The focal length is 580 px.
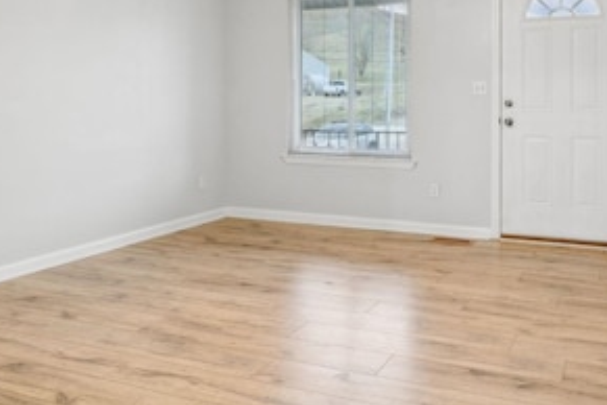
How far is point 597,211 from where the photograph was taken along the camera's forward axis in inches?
163

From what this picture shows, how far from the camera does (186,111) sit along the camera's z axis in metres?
5.30

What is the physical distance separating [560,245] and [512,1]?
195 centimetres

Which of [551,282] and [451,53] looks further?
[451,53]

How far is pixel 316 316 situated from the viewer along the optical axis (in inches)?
126

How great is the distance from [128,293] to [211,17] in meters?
2.77

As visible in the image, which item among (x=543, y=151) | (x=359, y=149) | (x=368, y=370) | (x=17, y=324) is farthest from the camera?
(x=359, y=149)

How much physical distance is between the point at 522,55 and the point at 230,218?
3.11 metres

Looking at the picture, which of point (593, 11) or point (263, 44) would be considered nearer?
point (593, 11)

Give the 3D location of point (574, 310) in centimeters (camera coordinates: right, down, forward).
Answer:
(147, 58, 305)

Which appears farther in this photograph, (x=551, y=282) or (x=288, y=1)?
(x=288, y=1)

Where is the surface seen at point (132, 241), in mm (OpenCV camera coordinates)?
(-1282, 254, 4935)

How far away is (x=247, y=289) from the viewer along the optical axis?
3699mm

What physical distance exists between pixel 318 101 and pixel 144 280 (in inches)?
89.2

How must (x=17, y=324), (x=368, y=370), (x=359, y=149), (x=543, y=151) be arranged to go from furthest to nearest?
(x=359, y=149), (x=543, y=151), (x=17, y=324), (x=368, y=370)

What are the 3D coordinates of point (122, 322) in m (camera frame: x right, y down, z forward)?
(-0.88, 0.57, 3.29)

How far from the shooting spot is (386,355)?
267cm

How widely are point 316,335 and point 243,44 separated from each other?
134 inches

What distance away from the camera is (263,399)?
2380 mm

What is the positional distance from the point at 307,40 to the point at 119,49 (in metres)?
1.62

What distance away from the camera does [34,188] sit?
421 cm

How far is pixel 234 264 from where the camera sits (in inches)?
168

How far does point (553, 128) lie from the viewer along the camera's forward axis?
165 inches
